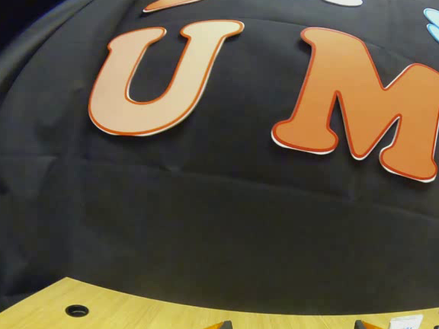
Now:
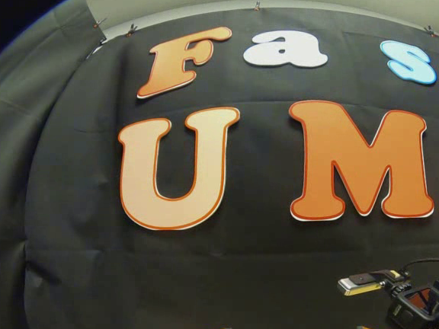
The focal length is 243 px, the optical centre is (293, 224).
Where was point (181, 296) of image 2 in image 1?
[126, 217]
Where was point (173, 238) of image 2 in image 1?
[132, 147]
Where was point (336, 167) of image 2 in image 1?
[339, 98]
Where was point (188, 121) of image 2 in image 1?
[184, 29]
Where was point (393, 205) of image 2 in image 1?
[393, 158]
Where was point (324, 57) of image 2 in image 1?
[358, 1]
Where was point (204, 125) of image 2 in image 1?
[200, 33]
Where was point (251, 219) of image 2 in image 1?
[222, 137]
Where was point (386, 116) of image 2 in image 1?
[410, 67]
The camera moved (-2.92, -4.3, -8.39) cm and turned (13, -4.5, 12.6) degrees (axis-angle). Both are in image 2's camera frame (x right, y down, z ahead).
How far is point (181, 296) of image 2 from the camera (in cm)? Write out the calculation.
In image 1: (126, 217)
Lens distortion: too large to triangulate
Estimated depth ≈ 50.4 cm
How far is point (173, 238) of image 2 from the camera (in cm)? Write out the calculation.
In image 1: (132, 147)
Lens distortion: too large to triangulate
Estimated depth ≈ 49.8 cm
